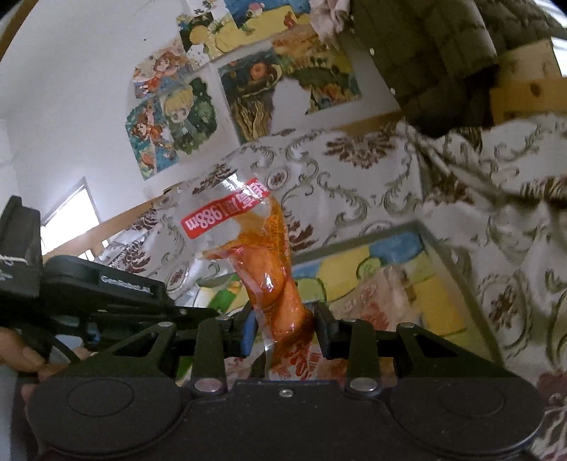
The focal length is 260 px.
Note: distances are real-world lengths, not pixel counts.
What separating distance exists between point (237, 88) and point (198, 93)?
7.30 inches

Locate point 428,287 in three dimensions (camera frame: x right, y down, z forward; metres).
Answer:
(0.138, 0.042, 0.231)

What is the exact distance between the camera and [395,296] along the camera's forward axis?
157mm

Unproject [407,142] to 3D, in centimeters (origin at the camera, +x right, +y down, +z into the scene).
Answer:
(28.1, -23.8, 54.2)

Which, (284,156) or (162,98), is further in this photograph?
(162,98)

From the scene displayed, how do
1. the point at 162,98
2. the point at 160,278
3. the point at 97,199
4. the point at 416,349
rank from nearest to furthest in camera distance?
1. the point at 416,349
2. the point at 160,278
3. the point at 162,98
4. the point at 97,199

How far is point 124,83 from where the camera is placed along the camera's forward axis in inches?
38.89

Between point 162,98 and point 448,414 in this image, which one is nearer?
point 448,414

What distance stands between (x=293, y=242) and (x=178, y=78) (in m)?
1.019

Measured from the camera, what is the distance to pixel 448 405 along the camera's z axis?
0.141 feet

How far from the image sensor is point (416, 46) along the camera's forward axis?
1.494 feet

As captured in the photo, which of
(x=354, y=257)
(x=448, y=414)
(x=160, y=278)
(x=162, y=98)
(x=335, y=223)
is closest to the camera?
(x=448, y=414)

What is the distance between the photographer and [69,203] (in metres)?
1.347

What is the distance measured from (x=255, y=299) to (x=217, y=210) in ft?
0.148

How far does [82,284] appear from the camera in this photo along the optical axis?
114 millimetres

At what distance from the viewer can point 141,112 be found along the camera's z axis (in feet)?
3.429

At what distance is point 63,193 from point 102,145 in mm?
578

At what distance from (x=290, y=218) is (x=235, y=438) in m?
0.477

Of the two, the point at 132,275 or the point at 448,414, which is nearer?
the point at 448,414

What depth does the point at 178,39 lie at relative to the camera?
34.50 inches

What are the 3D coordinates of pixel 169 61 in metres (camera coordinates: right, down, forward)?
(-0.546, -0.849, 0.924)

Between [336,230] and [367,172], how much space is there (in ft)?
0.510

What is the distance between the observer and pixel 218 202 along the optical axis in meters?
0.114
